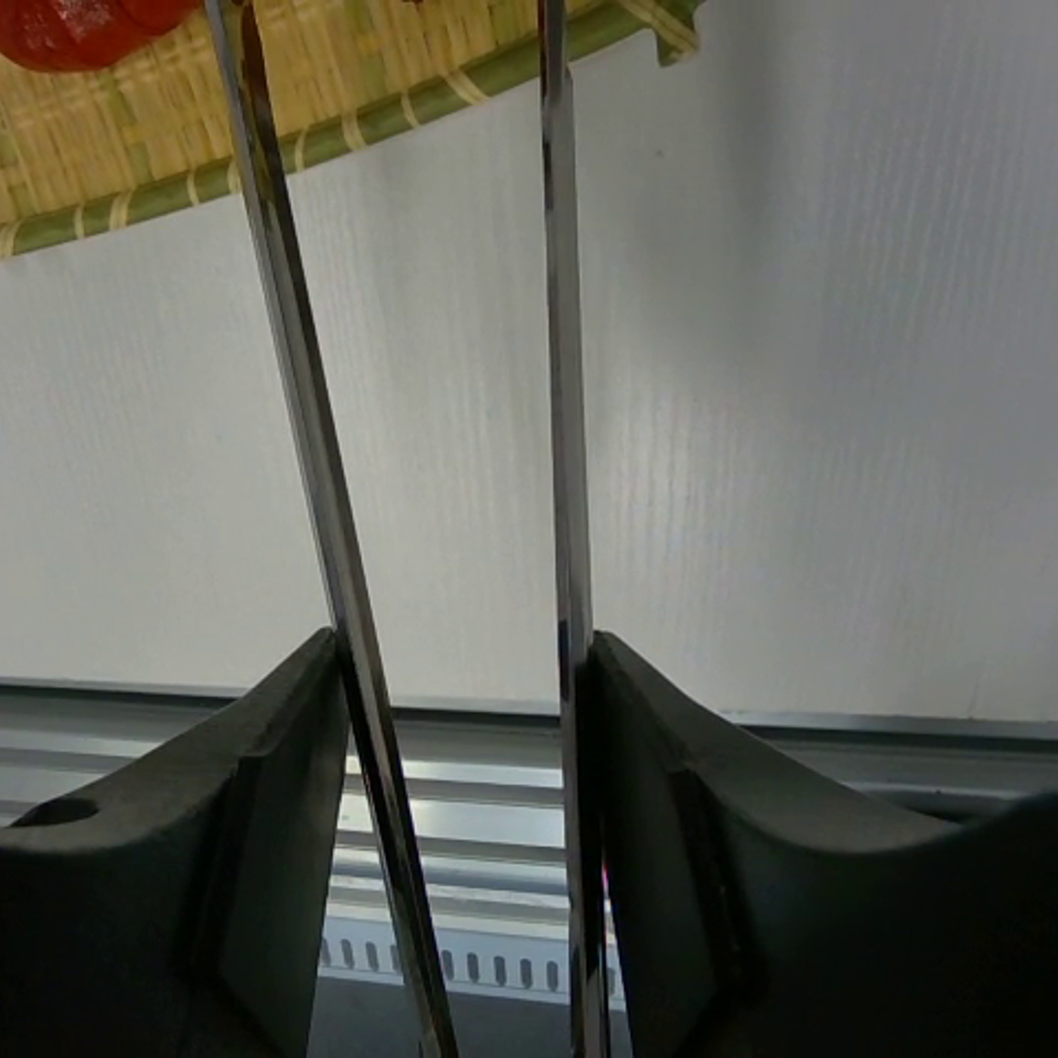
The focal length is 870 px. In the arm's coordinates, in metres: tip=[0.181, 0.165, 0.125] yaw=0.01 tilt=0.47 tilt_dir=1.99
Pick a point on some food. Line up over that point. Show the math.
Food: at (42, 34)
Where the gripper would land: (548, 440)
Gap right in the picture ≈ -0.115 m
Gap up in the picture ≈ 0.104 m
Picture right, in the arm's axes = (cos(yaw), sin(yaw)) = (cos(0.01), sin(0.01)) = (1.000, 0.010)
Picture up, in the arm's axes = (-sin(yaw), cos(yaw)) = (-0.010, 1.000)
Move = gap right × picture right + gap up × picture up = -0.115 × (1.000, 0.010) + 0.104 × (-0.010, 1.000) = (-0.116, 0.103) m
New position = tip + move = (0.181, 0.165) + (-0.116, 0.103) = (0.065, 0.268) m
Distance to move = √((-0.116)² + 0.103²) = 0.155 m
Lined up to begin with (within 0.02 m)? 0.155 ≥ 0.02, so no
